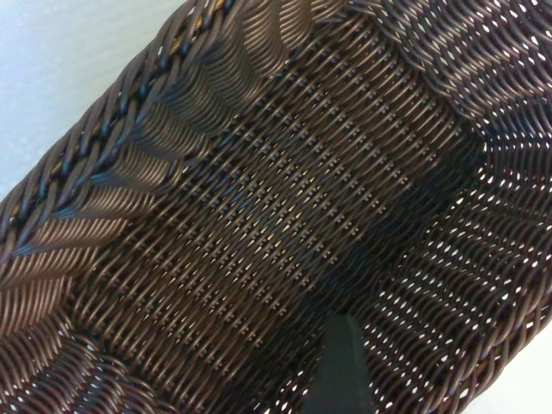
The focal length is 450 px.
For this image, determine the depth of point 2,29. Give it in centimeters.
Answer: 24.1 cm
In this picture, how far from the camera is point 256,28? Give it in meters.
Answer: 0.224 m
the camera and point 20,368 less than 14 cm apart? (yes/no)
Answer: no
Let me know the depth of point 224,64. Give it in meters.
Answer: 0.224 m
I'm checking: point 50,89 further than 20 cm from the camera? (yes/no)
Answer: yes
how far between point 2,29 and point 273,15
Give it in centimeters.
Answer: 14.6 cm
